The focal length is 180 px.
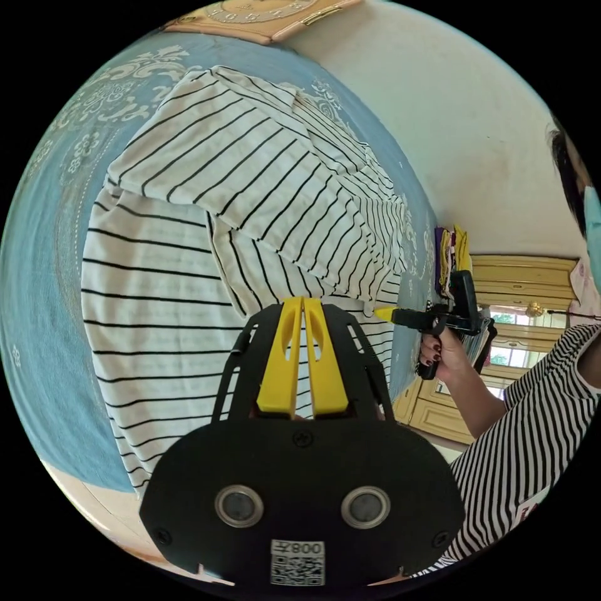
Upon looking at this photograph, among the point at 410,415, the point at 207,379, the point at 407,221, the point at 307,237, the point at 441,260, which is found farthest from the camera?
the point at 410,415

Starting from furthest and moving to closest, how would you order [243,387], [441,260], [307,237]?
[441,260]
[307,237]
[243,387]

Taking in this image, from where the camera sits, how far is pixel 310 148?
18.0cm

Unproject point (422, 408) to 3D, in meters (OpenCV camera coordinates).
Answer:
(1.162, 0.995, 1.300)

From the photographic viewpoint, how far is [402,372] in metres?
0.461

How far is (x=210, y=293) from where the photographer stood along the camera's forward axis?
5.45 inches

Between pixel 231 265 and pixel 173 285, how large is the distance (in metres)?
0.052

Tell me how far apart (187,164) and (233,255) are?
0.096 meters

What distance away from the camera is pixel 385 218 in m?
0.314

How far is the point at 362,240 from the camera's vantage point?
254 millimetres

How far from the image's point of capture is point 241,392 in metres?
0.065

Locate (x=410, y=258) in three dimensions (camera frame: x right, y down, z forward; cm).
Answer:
(32.1, -14.1, 45.7)

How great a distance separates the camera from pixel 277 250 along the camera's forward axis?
0.549 ft

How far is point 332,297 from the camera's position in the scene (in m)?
0.229

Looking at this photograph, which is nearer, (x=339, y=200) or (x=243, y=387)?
(x=243, y=387)

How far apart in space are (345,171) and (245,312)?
0.270 m

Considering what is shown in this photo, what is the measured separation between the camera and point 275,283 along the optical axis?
0.564 ft

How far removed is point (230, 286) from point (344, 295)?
156mm

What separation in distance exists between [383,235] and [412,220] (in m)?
0.281

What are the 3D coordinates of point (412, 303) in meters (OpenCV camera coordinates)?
(0.329, -0.005, 0.472)

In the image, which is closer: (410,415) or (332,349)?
(332,349)
